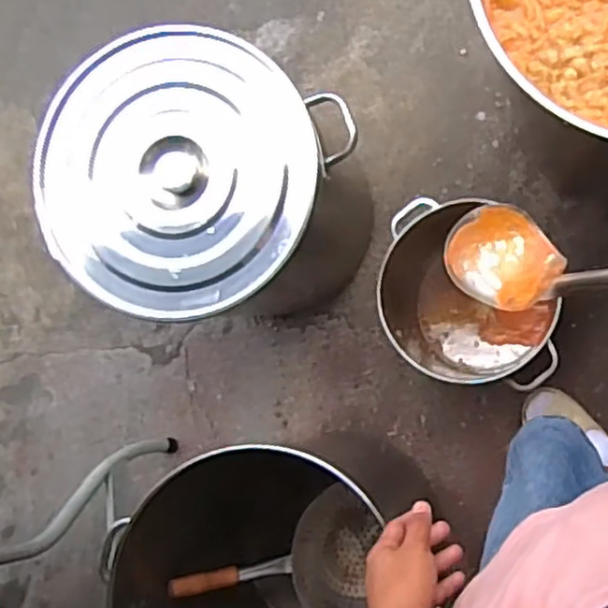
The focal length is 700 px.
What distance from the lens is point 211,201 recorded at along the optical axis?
3.752ft

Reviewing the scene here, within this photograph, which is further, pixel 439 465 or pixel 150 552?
pixel 439 465

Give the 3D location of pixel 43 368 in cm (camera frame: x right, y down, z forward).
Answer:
(-54.2, 14.0, 170.4)

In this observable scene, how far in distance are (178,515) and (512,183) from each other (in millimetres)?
883

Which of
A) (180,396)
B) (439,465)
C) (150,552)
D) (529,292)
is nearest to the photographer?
(529,292)

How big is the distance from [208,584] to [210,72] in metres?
0.834

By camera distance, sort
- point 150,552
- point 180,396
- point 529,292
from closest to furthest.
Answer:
point 529,292, point 150,552, point 180,396

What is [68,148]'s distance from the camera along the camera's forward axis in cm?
120.9

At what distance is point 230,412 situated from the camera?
1568mm

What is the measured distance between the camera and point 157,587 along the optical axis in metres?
1.213

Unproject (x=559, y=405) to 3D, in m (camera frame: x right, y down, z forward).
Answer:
(0.510, 0.201, 1.307)

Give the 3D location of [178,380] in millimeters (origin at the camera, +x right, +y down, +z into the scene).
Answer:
(-249, 164, 1606)

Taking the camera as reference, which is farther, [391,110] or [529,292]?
[391,110]

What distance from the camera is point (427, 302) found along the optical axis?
1.422 meters

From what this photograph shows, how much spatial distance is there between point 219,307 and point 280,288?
41.1 centimetres

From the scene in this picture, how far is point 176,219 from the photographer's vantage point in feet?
3.822

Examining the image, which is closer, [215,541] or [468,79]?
[215,541]

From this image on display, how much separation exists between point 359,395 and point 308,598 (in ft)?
1.313

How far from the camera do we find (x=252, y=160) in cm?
110.9

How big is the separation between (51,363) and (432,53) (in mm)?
1072

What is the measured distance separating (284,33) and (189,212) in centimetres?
60.8

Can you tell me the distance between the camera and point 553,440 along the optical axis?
818 millimetres

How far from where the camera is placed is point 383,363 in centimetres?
146.3
